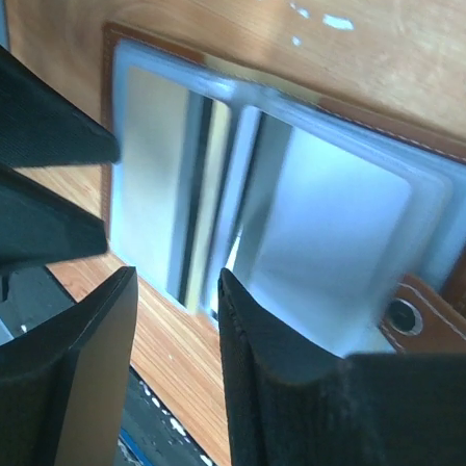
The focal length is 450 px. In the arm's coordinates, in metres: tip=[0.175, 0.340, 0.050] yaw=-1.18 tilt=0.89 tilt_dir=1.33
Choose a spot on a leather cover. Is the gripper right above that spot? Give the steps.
Leather cover: pixel (447, 335)
Spot straight below the gripper: (219, 255)
Gap right in the image ≈ 0.077 m
Gap up in the image ≈ 0.005 m, ignoring height (the point only appears below the landing spot because of the viewpoint)
Image right, in the arm's axes = (cos(yaw), sin(yaw)) = (cos(-1.18), sin(-1.18)) = (0.381, -0.925)
Image up, in the arm's axes = (-sin(yaw), cos(yaw)) = (0.925, 0.381)
Move = gap right × image right + gap up × image up = 0.077 × (0.381, -0.925) + 0.005 × (0.925, 0.381) = (0.034, -0.069) m
New position = tip + move = (0.175, 0.340) + (0.034, -0.069) = (0.209, 0.271) m
Distance to move = √(0.034² + (-0.069)²) = 0.077 m
Lined up (within 0.02 m)? 0.077 ≥ 0.02, so no
